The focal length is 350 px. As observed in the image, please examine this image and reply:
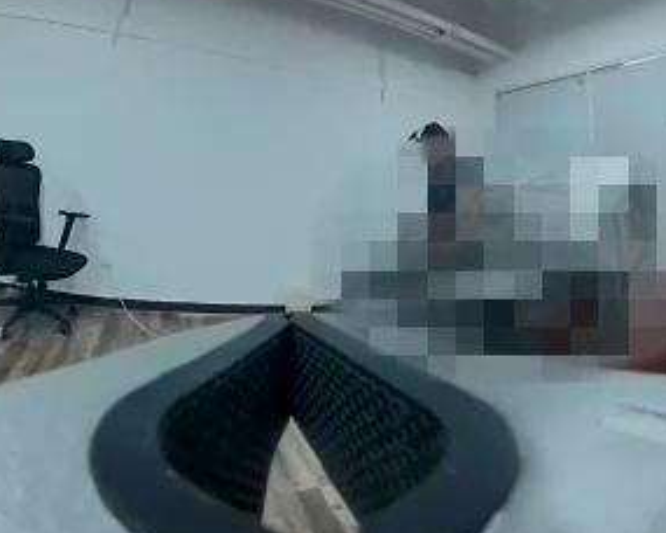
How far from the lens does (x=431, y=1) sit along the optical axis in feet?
9.285

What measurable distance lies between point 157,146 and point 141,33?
95.1 centimetres

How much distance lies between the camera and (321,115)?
2975mm

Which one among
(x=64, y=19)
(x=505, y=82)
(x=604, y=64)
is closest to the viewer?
(x=64, y=19)

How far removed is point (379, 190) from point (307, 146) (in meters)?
0.868

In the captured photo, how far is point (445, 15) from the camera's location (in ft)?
9.741

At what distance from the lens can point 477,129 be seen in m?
3.857

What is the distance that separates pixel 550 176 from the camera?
3126mm

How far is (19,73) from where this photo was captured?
1.761 m

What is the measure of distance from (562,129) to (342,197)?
218.1cm

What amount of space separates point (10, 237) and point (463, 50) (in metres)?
4.240

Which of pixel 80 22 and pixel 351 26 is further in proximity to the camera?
pixel 351 26

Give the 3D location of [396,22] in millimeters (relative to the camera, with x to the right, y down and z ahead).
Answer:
(650, -2143, 2685)

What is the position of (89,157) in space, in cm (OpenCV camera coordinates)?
(-182.5, -71.0, 220.0)

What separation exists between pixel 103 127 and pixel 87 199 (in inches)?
22.74

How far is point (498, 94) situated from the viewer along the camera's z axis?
3.517m

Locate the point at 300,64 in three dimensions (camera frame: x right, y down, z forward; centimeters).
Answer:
(-25.9, -177.0, 277.1)

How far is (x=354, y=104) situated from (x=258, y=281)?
1857 millimetres

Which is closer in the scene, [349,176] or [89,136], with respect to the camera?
[89,136]

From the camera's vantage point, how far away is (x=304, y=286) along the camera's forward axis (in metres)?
3.284

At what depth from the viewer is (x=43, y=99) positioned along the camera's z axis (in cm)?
190.9

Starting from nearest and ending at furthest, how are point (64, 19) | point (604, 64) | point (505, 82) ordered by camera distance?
point (64, 19), point (604, 64), point (505, 82)

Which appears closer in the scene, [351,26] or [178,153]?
[178,153]
